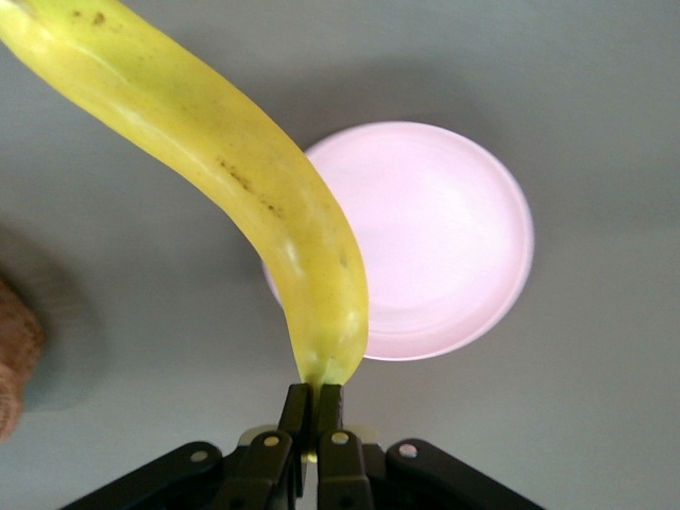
### I need to know: is the banana seen at (x=223, y=170) nearer the camera than the pink plate seen at (x=446, y=245) is? Return a boolean.
True

### Could you estimate how far pixel (x=40, y=71) is from the camera?
0.128 m

### Estimate the distance that separates the banana seen at (x=223, y=170) and the pink plate seen at (x=446, y=245).
0.224 m

### How far back from the lens is pixel (x=577, y=112)?
0.275 m

### What's the depth of pixel (x=148, y=81) in this frame?
0.126 m

